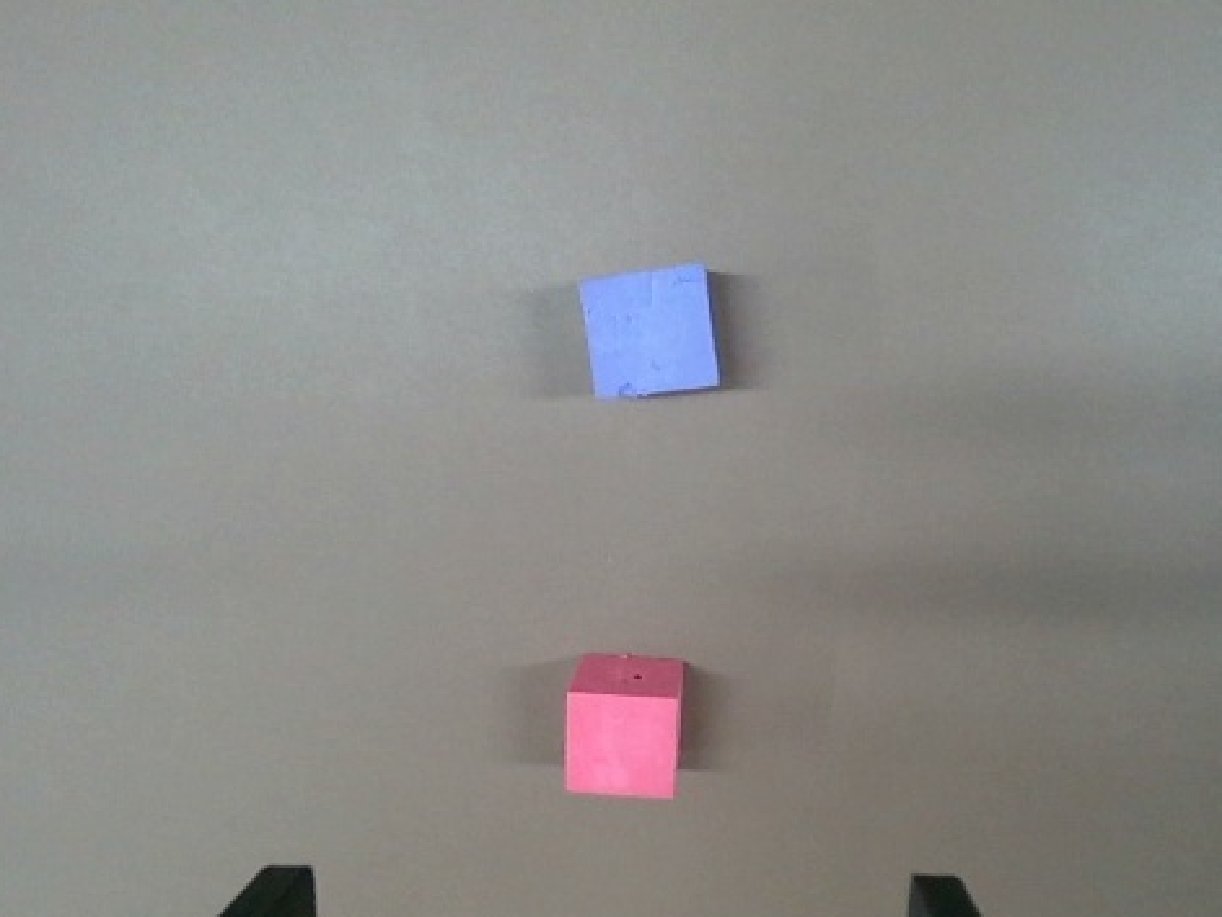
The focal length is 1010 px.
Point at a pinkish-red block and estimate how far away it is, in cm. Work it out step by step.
Location: (625, 698)
Opposite edges: (619, 792), (628, 656)
Span in pixels = sqrt((628 - 619)^2 + (792 - 656)^2) = 136 px
True span: about 7.8 cm
Distance from the camera = focal length * true span / span in pixels = 1010 * 7.8 / 136 = 57.9 cm
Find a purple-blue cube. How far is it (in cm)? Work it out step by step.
Location: (648, 319)
Opposite edges: (588, 339), (709, 325)
Span in pixels = sqrt((709 - 588)^2 + (339 - 325)^2) = 122 px
True span: about 6.0 cm
Distance from the camera = focal length * true span / span in pixels = 1010 * 6.0 / 122 = 49.7 cm
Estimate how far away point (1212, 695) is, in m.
0.580
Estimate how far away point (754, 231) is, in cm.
53.5
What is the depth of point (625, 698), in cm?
53.6
